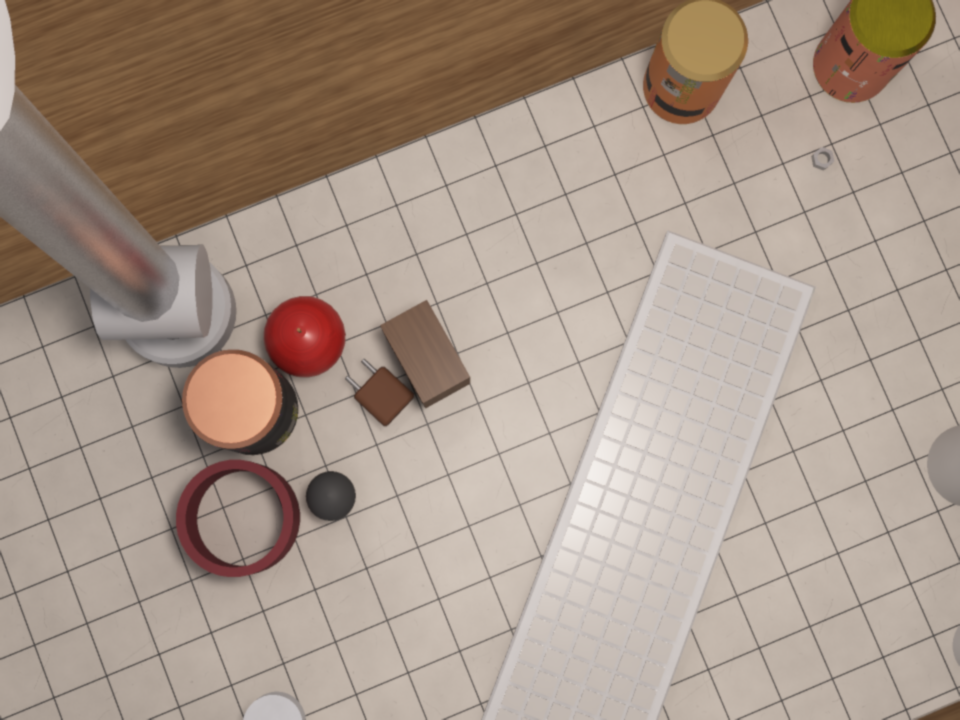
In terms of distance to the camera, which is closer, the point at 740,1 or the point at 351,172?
the point at 351,172

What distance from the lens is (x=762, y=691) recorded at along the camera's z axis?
1.111m

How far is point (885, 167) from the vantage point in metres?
1.162

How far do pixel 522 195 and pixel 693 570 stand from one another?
338mm

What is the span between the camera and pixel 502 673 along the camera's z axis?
1097 millimetres

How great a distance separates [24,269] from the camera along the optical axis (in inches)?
80.21

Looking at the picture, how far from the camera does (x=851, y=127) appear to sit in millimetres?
1166

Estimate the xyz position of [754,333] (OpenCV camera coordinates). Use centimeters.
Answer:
(22.3, -2.2, 112.8)

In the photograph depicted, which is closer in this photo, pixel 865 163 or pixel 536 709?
pixel 536 709

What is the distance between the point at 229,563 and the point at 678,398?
1.267ft

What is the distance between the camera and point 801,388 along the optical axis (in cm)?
114.0

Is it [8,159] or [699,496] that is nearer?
[8,159]

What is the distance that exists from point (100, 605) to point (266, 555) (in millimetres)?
153

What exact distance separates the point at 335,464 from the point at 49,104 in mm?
1171

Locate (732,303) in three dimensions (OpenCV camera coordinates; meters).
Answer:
(0.206, -0.046, 1.131)

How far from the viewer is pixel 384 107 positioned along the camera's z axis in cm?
207.0

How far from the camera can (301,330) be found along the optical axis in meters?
1.081
